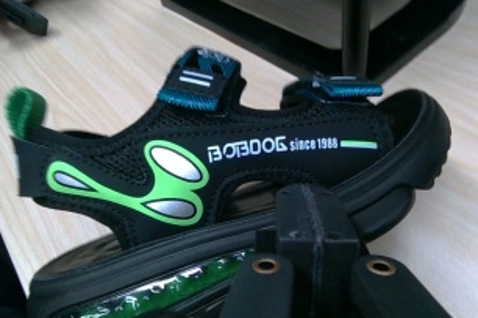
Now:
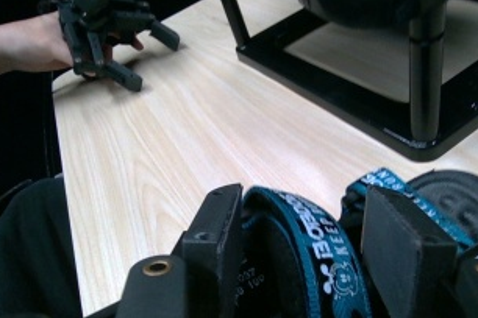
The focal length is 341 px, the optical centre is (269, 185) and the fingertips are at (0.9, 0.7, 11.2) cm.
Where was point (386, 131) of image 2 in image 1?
[318, 74]
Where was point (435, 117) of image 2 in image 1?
[363, 59]
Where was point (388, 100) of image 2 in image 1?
[320, 47]
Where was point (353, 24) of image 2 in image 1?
out of view
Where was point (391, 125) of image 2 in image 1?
[324, 69]
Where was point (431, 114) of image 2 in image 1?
[361, 56]
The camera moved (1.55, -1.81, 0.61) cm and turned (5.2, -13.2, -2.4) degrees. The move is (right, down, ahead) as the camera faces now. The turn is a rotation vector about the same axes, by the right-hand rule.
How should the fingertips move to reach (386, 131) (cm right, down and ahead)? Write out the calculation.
Match in image 1: (318, 74)
Lens distortion: small
Corrected for the turn = (318, 74) rotated by (-5.2, 13.2, 2.4) degrees = (404, 105)
Disparity in y = 105 − 131 = -26 px
Pixels from centre = 105 − 185 = -80 px
Depth = (focal length × move down − pixels from centre × move ahead) ÷ disparity = (341 × (-1.81) − (-80) × 0.61) ÷ (-26) = (-617.21 − (-48.8)) ÷ (-26) = -568.41 ÷ (-26) = 21.9 cm
Right of the camera = (x − centre x) × depth ÷ focal length = (386 − 269) × 21.9 ÷ 341 = 7.5 cm
Down from the camera = (y − centre y) × depth ÷ focal length = (131 − 185) × 21.9 ÷ 341 = -3.5 cm
From the fingertips = (right, down, depth) − fingertips = (7.5, -3.5, 21.9) − (0.9, 0.7, 11.2) = (6.6, -4.2, 10.7) cm
Between the fingers? no
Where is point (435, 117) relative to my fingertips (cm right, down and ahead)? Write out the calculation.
Match in image 1: (363, 59)
Lens distortion: small
Corrected for the turn = (363, 59) rotated by (-5.2, 13.2, 2.4) degrees = (456, 89)
Disparity in y = 89 − 117 = -28 px
Pixels from centre = 89 − 185 = -96 px
Depth = (focal length × move down − pixels from centre × move ahead) ÷ disparity = (341 × (-1.81) − (-96) × 0.61) ÷ (-28) = (-617.21 − (-58.56)) ÷ (-28) = -558.65 ÷ (-28) = 20.0 cm
Right of the camera = (x − centre x) × depth ÷ focal length = (435 − 269) × 20.0 ÷ 341 = 9.7 cm
Down from the camera = (y − centre y) × depth ÷ focal length = (117 − 185) × 20.0 ÷ 341 = -4.0 cm
From the fingertips = (right, down, depth) − fingertips = (9.7, -4.0, 20.0) − (0.9, 0.7, 11.2) = (8.8, -4.7, 8.8) cm
Between the fingers? no
